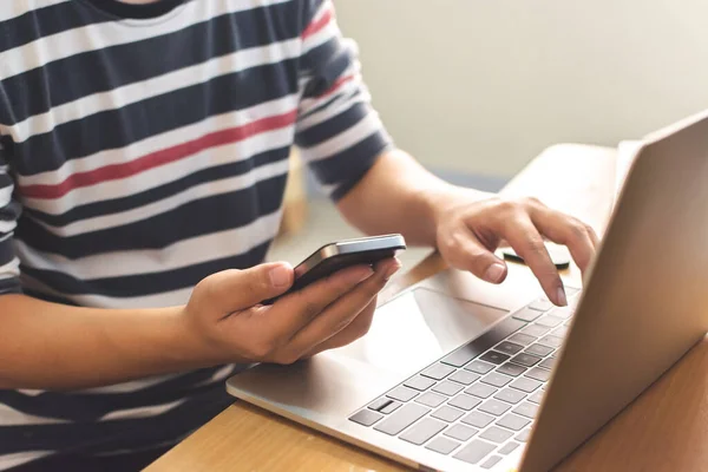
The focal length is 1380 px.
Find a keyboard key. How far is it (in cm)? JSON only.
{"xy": [483, 342], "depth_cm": 126.4}
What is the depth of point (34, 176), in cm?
134.4
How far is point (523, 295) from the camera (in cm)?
136.6
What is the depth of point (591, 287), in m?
0.989
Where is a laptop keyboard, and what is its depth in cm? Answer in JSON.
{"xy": [479, 389], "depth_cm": 117.9}
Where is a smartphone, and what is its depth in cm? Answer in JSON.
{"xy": [343, 259], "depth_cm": 111.3}
